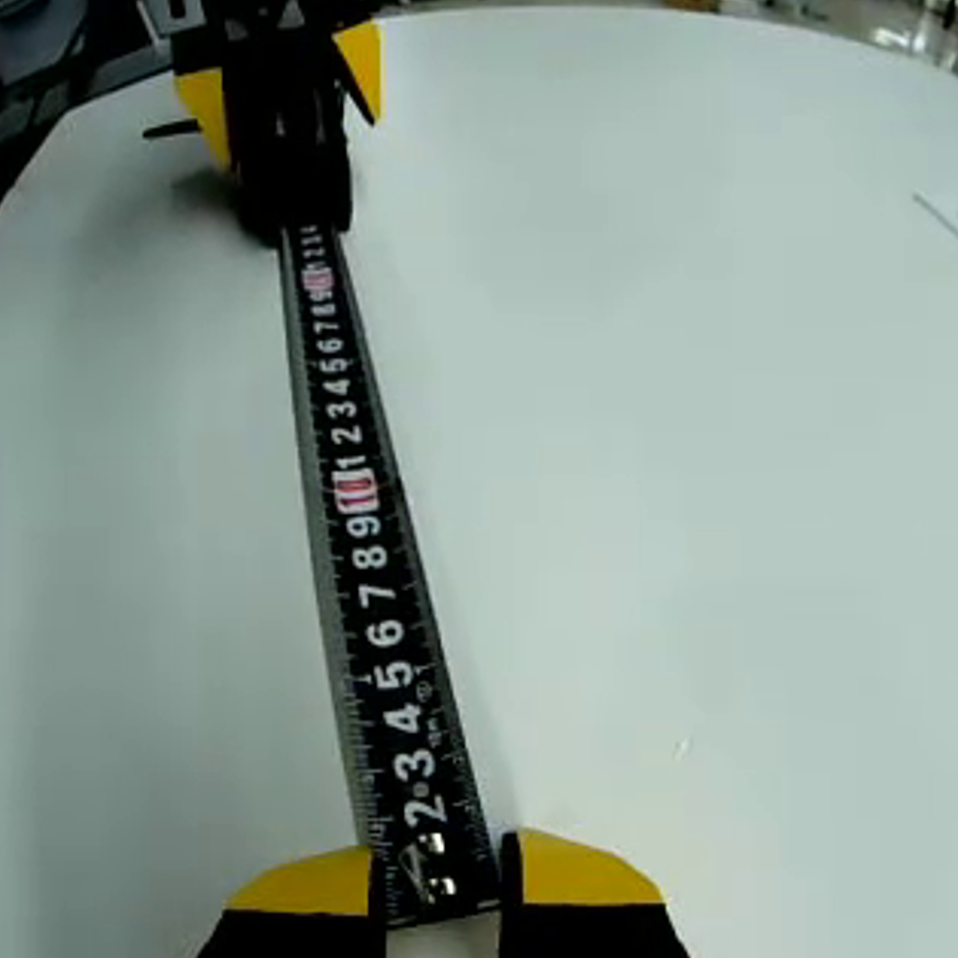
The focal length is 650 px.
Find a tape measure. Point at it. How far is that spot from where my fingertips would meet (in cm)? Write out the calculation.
Where the fingertips would meet: pixel (469, 820), depth ≈ 12.5 cm
Tape measure: pixel (412, 777), depth ≈ 12.4 cm
Forward = object depth - fingertip depth = 12.4 - 12.5 = -0.1 cm
Right of the fingertips ≈ -1.2 cm
Down from the fingertips ≈ -1.1 cm
Straight-line distance = sqrt(forward^2 + right^2 + down^2) = sqrt((-0.1)^2 + (-1.2)^2 + (-1.1)^2) = 1.6 cm
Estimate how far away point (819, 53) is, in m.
0.448
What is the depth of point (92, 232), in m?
0.272
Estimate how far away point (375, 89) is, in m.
0.244
